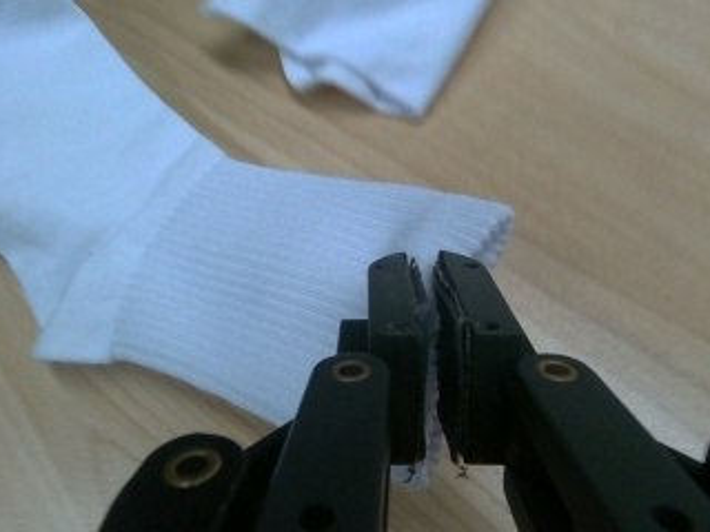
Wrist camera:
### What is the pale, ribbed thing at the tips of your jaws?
A ribbed fabric cuff

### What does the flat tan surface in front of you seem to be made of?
Wood or wood-look laminate

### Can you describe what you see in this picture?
Black gripper jaws are at the end of a white ribbed cuff on a piece of fabric lying on a light wood-grain surface, with more white fabric near the top.

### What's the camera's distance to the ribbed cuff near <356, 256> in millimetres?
129

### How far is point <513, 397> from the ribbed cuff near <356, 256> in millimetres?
66

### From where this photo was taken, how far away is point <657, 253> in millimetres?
140

